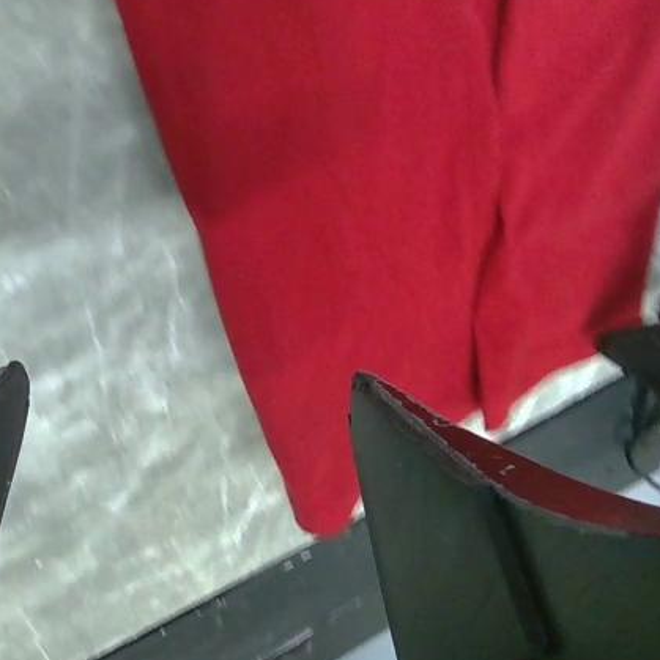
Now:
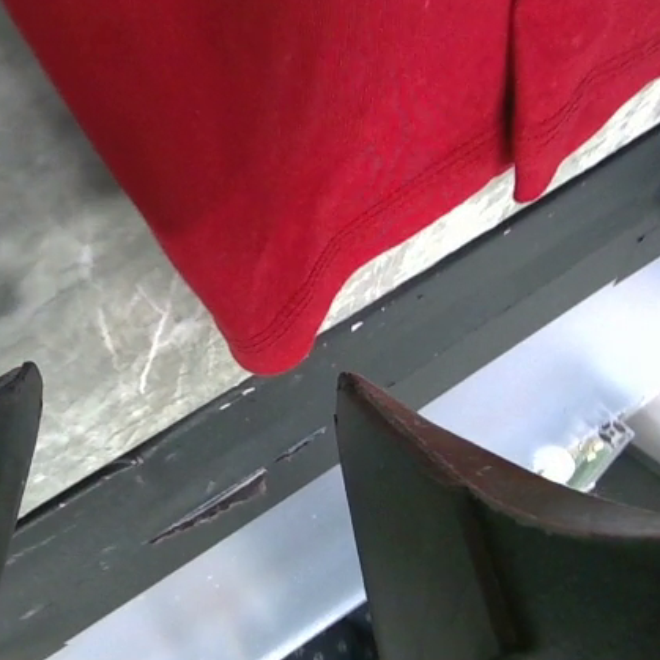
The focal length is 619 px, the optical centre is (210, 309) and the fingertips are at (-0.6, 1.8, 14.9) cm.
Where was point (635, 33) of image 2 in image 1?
[552, 333]
